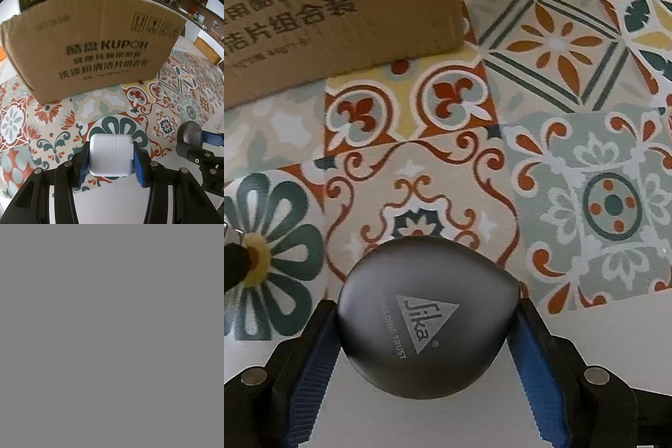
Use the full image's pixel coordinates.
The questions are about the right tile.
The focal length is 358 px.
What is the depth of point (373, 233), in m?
0.166
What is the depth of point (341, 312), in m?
0.107
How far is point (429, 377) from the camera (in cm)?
10.1
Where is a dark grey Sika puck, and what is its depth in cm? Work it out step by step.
Position in the image: (425, 318)
Opposite edges: (346, 278), (496, 353)
Apparent span = √((496 − 346)² + (353 − 278)²) = 168 px
Physical span ≈ 5.2 cm
Depth = focal length × physical span / apparent span = 358 × 5.2 / 168 = 11.1 cm
